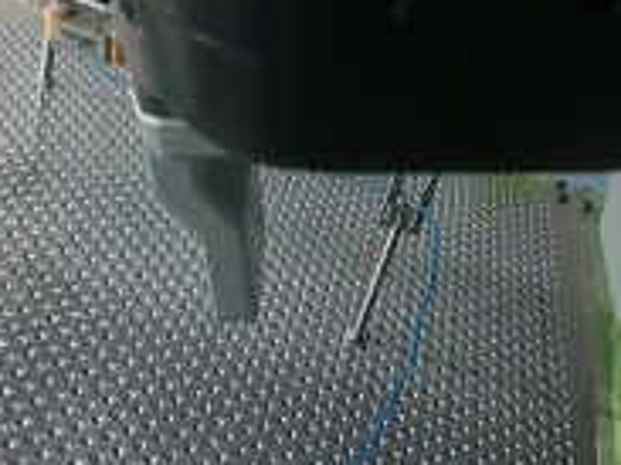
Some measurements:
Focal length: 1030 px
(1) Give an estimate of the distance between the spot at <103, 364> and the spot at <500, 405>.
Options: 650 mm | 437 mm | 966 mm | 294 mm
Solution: 294 mm
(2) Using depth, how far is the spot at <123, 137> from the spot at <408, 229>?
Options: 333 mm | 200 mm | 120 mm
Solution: 333 mm
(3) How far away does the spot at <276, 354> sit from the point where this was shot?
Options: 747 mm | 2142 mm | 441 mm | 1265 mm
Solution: 747 mm
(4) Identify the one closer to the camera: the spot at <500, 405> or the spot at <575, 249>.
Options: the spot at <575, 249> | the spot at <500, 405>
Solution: the spot at <500, 405>
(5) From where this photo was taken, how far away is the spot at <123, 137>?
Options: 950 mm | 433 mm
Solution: 950 mm
